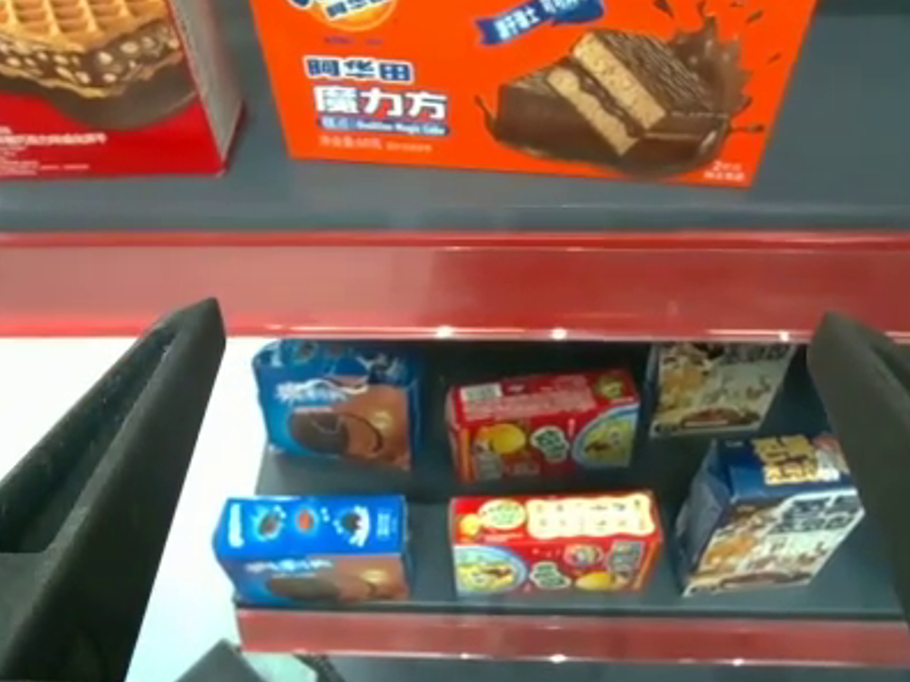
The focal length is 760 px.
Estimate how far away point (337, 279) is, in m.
0.25
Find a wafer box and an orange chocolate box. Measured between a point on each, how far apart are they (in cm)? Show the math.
Wafer box: at (54, 56), depth ≈ 22.3 cm
Orange chocolate box: at (526, 67), depth ≈ 21.7 cm
Offset across the image ≈ 13.9 cm
Depth offset = 22.3 - 21.7 = 0.6 cm
Distance = √(offset across the image² + depth offset²) = √(13.9² + 0.6²) = 13.9 cm
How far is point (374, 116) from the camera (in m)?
0.24
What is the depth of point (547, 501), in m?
0.54
